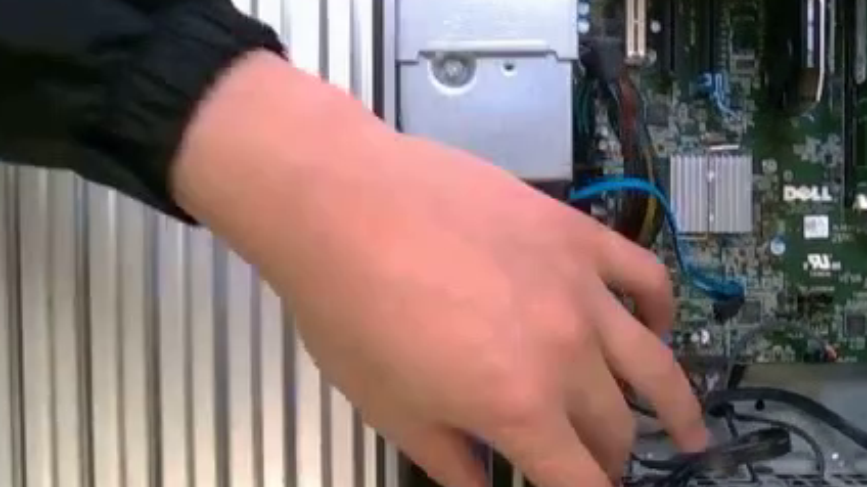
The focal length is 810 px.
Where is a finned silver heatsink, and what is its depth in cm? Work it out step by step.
Location: (708, 183)
Edges: (711, 154), (711, 232)
Span in pixels = 232 - 154 = 78 px
Real span ≈ 4.1 cm
Depth = focal length · real span / span in pixels = 810 · 4.1 / 78 = 42.6 cm
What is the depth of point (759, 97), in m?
0.44
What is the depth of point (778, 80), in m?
0.40
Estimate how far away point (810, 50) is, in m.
0.37
